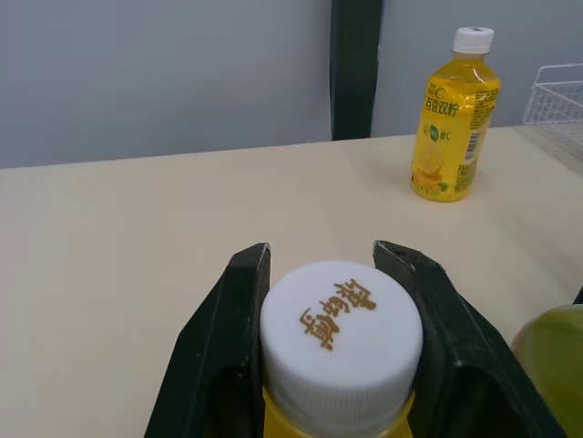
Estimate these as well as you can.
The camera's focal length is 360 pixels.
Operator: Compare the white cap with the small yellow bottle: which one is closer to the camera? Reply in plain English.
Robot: The white cap is closer to the camera.
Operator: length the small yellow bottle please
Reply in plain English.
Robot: About 0.160 m.
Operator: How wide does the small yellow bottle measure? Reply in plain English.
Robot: It's about 0.062 m across.
